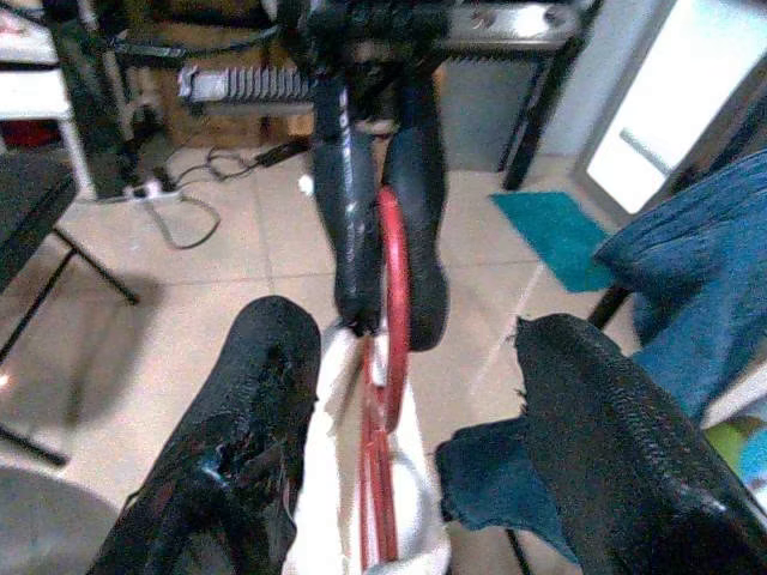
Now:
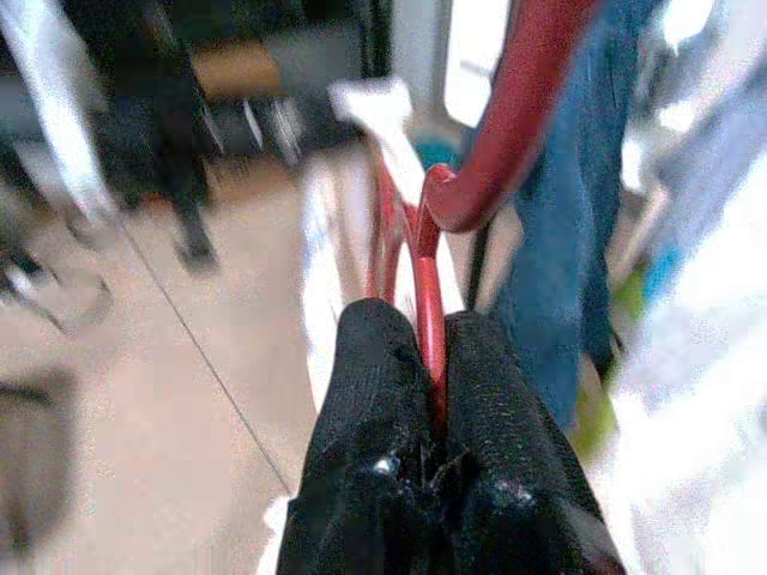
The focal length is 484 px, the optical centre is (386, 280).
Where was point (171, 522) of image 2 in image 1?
hidden
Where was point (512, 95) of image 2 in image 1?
moved
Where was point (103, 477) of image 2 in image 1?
[155, 398]
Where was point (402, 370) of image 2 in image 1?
on the gripper
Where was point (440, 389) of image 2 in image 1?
on the gripper
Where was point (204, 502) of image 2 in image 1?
hidden
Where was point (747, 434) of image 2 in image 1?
out of view
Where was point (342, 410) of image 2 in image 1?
on the gripper
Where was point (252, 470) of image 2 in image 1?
hidden
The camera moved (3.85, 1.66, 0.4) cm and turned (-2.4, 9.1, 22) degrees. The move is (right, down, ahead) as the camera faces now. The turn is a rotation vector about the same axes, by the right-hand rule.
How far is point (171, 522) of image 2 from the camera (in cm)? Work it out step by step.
Match in image 1: hidden, so can't triangulate
Estimated depth ≈ 85.9 cm
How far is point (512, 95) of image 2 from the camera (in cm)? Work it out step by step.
Match in image 1: it moved, so can't triangulate
Estimated depth ≈ 5.8 cm
